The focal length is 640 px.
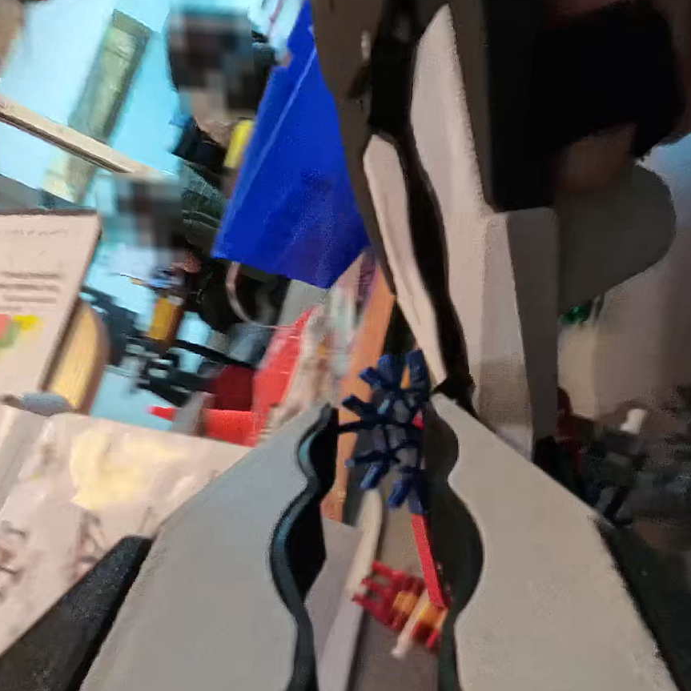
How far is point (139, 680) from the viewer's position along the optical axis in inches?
2.67

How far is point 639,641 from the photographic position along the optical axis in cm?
6.9

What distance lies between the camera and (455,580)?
3.92 inches

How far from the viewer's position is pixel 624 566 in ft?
0.27

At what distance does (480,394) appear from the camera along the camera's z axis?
14.9cm

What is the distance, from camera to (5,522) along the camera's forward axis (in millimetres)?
250

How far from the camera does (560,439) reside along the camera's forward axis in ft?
0.52

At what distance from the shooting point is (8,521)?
0.813 feet
